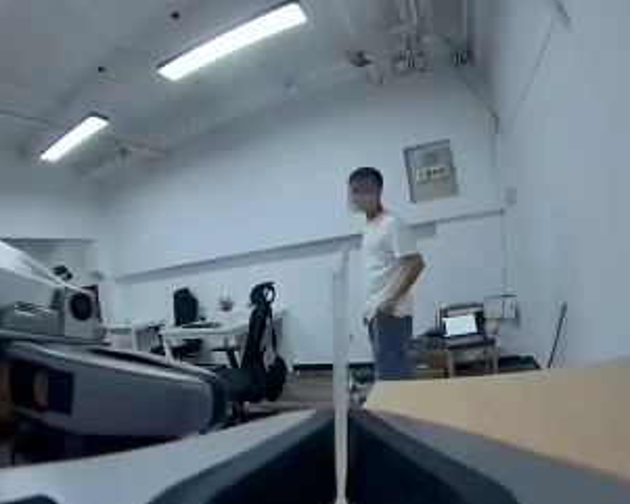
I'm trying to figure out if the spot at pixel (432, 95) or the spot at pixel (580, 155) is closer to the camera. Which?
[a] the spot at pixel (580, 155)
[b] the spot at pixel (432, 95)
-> a
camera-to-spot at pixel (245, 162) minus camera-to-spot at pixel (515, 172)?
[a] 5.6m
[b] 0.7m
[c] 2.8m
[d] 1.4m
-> d
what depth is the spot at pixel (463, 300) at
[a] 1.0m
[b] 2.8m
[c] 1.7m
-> b
